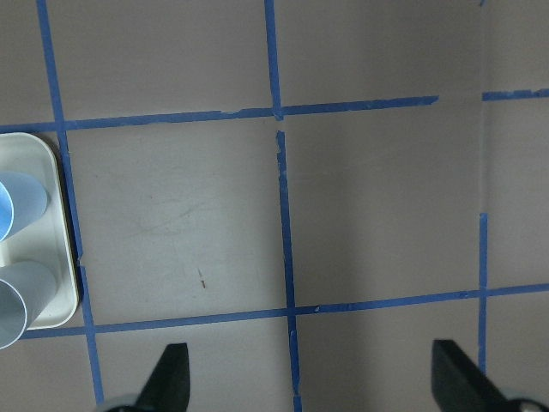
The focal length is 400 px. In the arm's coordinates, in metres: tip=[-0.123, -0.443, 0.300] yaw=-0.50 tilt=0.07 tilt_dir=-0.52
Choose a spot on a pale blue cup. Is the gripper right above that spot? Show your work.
Pale blue cup: pixel (23, 196)
Where the gripper would land: (271, 226)
Gap right in the image ≈ -0.244 m
Gap up in the image ≈ 0.046 m
Image right, in the arm's axes = (cos(yaw), sin(yaw)) = (cos(-0.50), sin(-0.50)) = (0.878, -0.479)
Image up, in the arm's axes = (-sin(yaw), cos(yaw)) = (0.479, 0.878)
Move = gap right * image right + gap up * image up = -0.244 * (0.878, -0.479) + 0.046 * (0.479, 0.878) = (-0.192, 0.157) m
Goal = tip + move = (-0.123, -0.443) + (-0.192, 0.157) = (-0.315, -0.286) m
Length of the move = sqrt((-0.192)^2 + 0.157^2) = 0.248 m
Lined up (within 0.02 m)? 0.248 >= 0.02, so no
